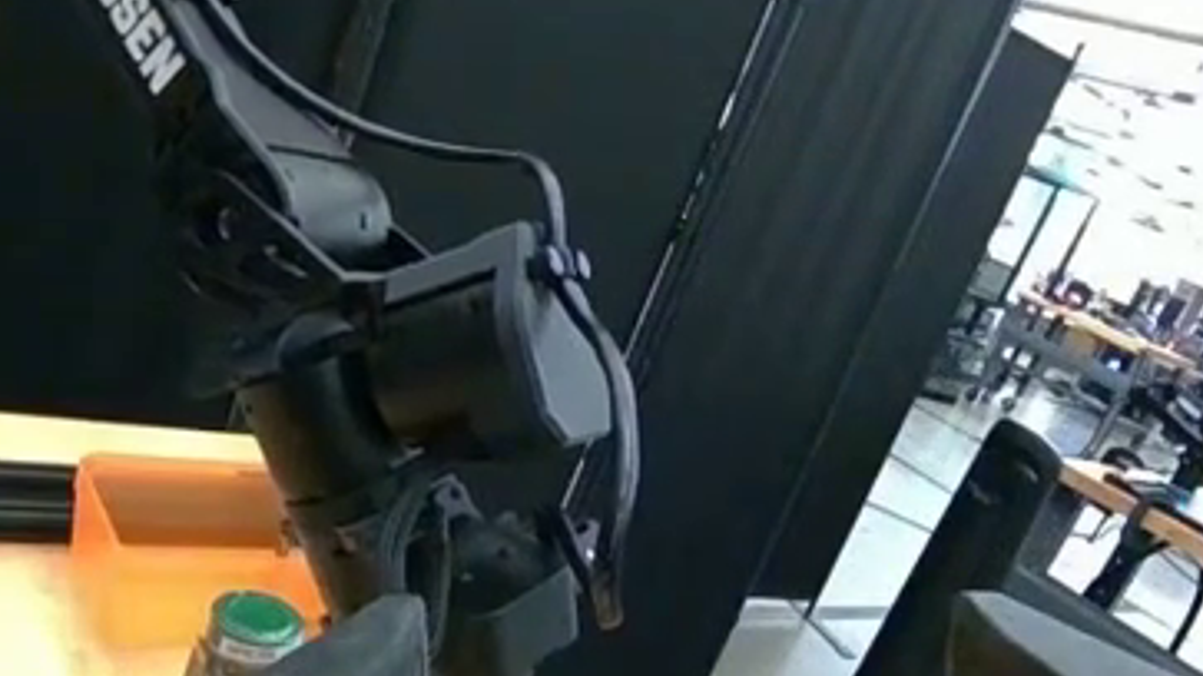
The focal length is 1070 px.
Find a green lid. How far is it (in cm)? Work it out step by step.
Location: (256, 621)
Endpoints: (213, 612), (301, 625)
Apparent size = √((301 − 213)² + (625 − 612)²) = 89 px
Physical size ≈ 4.2 cm
Depth = focal length × physical size / apparent size = 1070 × 4.2 / 89 = 50.5 cm
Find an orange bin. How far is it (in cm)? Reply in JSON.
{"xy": [177, 528], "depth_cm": 74.1}
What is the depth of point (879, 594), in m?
3.654
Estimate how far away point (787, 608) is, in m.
3.362
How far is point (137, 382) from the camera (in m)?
1.469
